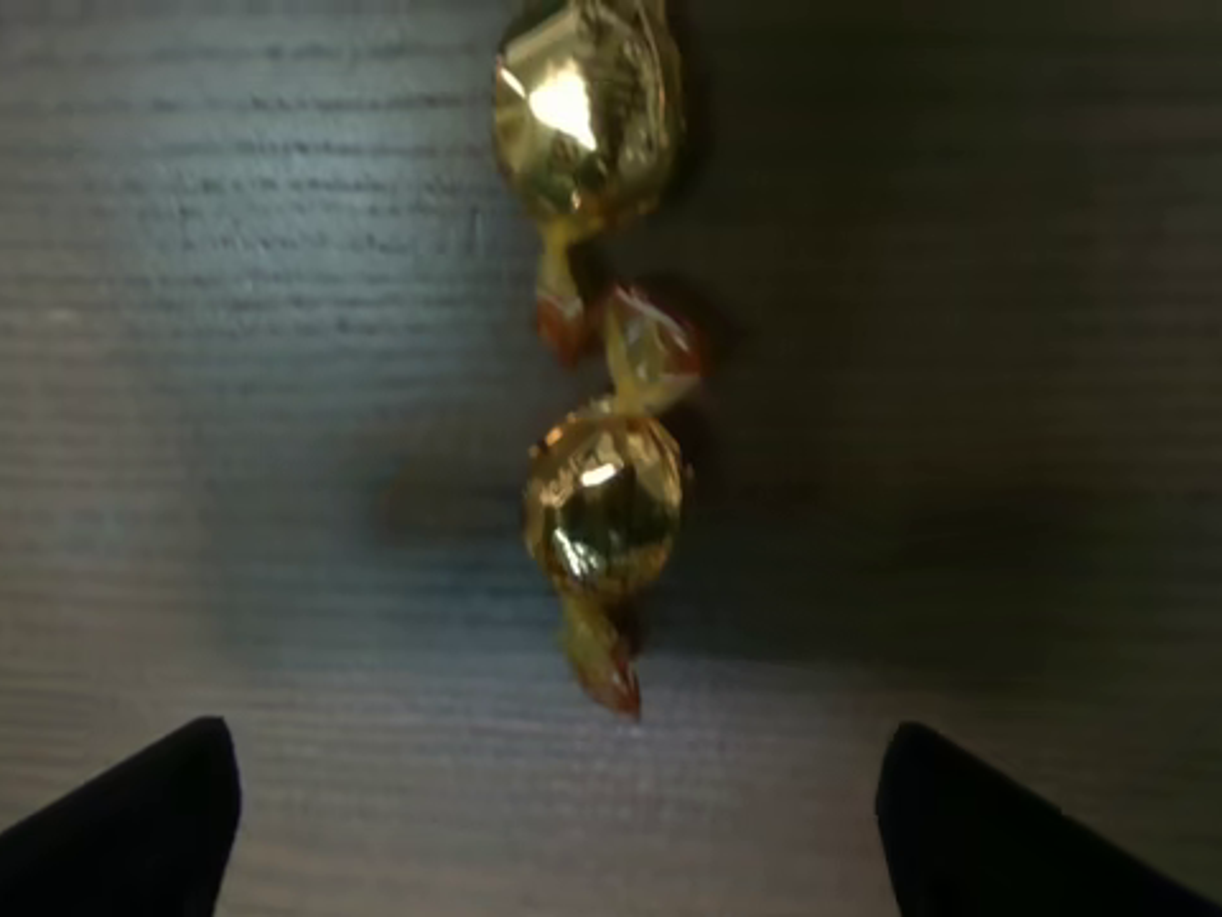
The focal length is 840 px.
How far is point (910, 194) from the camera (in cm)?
10.2
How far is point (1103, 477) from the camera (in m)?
0.112
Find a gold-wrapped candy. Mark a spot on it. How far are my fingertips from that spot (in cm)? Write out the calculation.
Where the fingertips would meet: at (570, 723), depth ~ 9.9 cm
Gold-wrapped candy: at (586, 67), depth ~ 8.7 cm
Ahead = object depth - fingertip depth = 8.7 - 9.9 = -1.2 cm
Right of the fingertips ~ 0.2 cm
Down from the fingertips ~ -7.2 cm
Total distance = sqrt(ahead**2 + right**2 + down**2) = sqrt((-1.2)**2 + 0.2**2 + (-7.2)**2) = 7.3 cm
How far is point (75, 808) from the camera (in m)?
0.070
